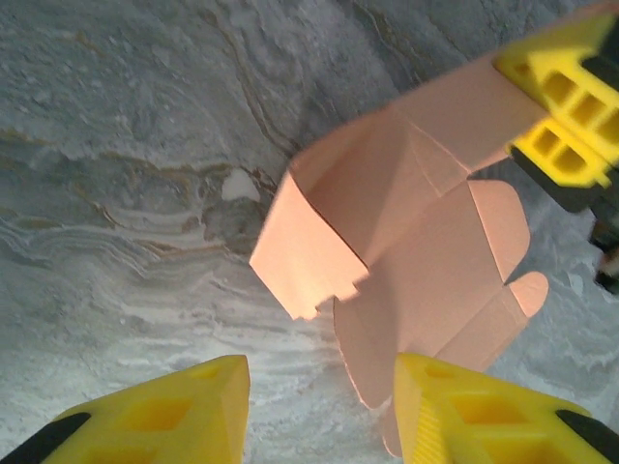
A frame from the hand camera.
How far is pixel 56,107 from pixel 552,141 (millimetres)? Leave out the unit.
212
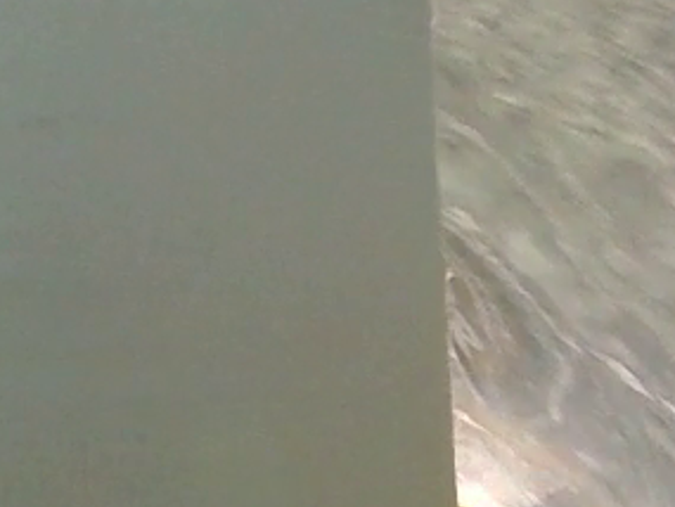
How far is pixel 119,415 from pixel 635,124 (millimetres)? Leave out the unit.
71
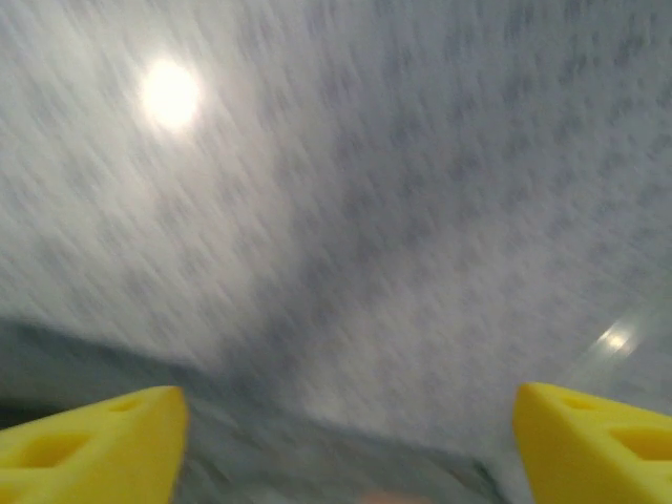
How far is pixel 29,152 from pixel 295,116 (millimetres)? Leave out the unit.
334
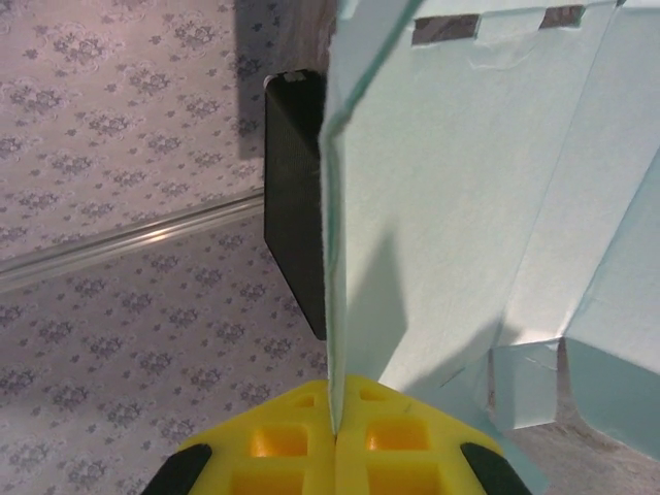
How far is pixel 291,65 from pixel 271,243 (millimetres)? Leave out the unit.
252
